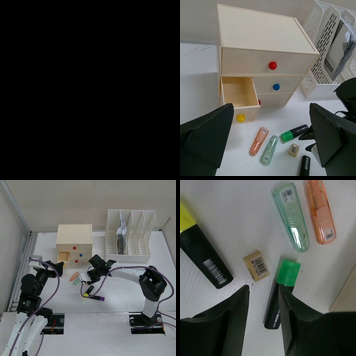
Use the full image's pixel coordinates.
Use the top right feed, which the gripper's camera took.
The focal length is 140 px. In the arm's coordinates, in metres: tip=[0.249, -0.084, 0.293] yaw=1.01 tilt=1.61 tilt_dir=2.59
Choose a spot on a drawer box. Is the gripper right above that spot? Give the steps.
Drawer box: at (264, 36)
Spot straight below the gripper: (239, 169)
Offset right in the image ≈ -0.005 m, after correcting for the viewing angle (in raw pixels, the point is right of the landing spot)
Offset up in the image ≈ 0.219 m
Image right, in the arm's axes = (cos(yaw), sin(yaw)) = (cos(1.01), sin(1.01)) = (0.532, 0.847)
Image up, in the arm's axes = (-sin(yaw), cos(yaw)) = (-0.847, 0.532)
Move = offset right × image right + offset up × image up = -0.005 × (0.532, 0.847) + 0.219 × (-0.847, 0.532) = (-0.188, 0.112) m
New position = tip + move = (0.249, -0.084) + (-0.188, 0.112) = (0.061, 0.028) m
Length of the move = √((-0.188)² + 0.112²) = 0.219 m
Lined up (within 0.02 m)? 0.219 ≥ 0.02, so no
